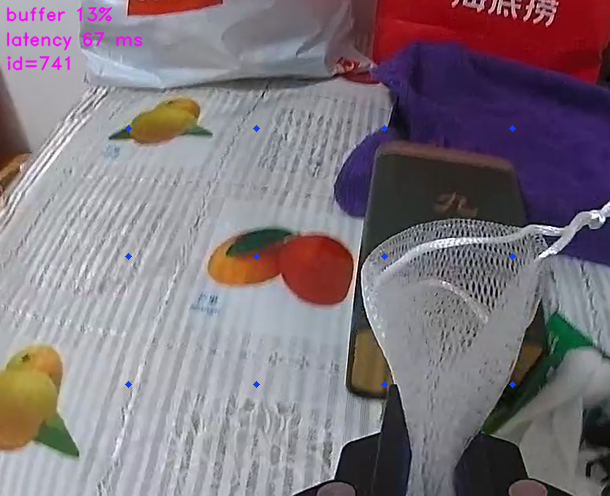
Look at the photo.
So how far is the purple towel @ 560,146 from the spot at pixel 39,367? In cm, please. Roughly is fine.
41cm
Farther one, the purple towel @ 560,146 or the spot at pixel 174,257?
the purple towel @ 560,146
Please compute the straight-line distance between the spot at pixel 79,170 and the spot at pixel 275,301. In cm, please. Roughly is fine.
20cm
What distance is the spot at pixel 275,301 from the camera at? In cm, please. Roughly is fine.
26cm
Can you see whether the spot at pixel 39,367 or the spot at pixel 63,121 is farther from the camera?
the spot at pixel 63,121
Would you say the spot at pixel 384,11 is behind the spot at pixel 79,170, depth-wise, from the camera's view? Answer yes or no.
yes
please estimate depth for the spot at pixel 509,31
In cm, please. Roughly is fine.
39cm
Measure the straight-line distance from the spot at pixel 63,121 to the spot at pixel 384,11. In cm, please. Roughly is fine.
31cm
